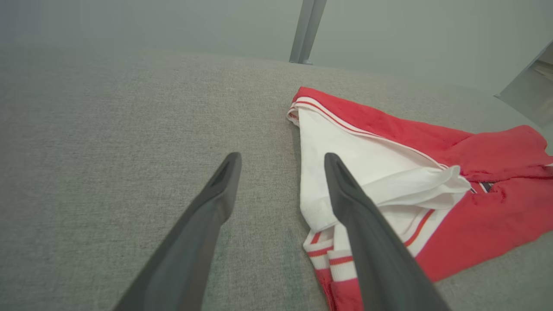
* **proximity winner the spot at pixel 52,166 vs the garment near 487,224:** spot at pixel 52,166
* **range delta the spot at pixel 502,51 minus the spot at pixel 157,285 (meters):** 0.715
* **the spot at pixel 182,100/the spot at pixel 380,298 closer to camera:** spot at pixel 380,298
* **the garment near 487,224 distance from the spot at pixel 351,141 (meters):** 0.143
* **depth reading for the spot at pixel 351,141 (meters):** 0.214
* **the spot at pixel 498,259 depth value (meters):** 0.174
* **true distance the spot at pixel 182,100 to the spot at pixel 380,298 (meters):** 0.235
